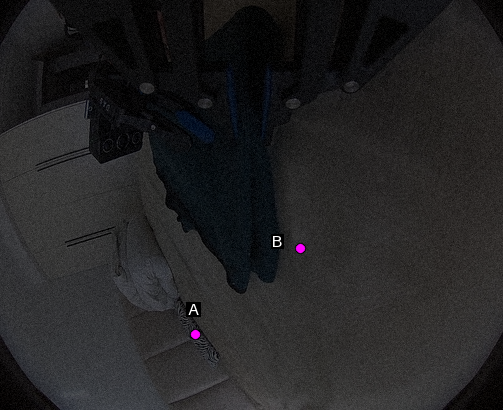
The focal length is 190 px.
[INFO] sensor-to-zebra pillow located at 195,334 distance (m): 0.99
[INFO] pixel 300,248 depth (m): 0.12
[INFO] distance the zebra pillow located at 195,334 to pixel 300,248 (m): 1.31
